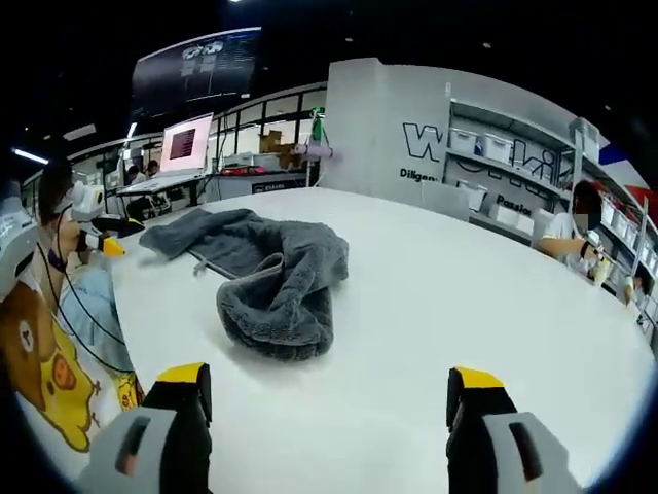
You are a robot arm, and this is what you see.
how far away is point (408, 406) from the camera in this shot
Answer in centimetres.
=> 15.3 centimetres
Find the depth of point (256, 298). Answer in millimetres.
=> 211 millimetres
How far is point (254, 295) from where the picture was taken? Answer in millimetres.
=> 210 millimetres
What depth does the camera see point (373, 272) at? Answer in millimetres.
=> 376 millimetres
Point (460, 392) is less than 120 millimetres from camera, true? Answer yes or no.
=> yes
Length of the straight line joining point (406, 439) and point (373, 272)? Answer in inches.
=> 11.1 inches
